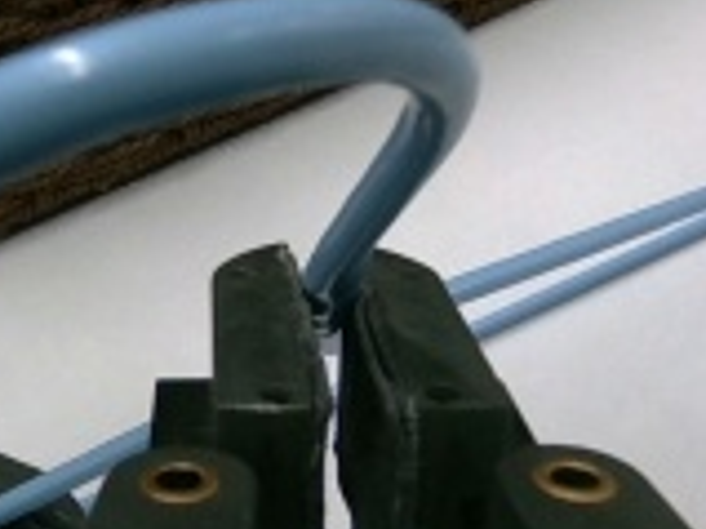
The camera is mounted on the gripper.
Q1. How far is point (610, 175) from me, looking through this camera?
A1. approximately 27.9 centimeters

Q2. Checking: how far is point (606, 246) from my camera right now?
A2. approximately 25.6 centimeters

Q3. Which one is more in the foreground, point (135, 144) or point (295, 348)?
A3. point (295, 348)

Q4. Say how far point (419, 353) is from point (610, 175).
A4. approximately 20.5 centimeters

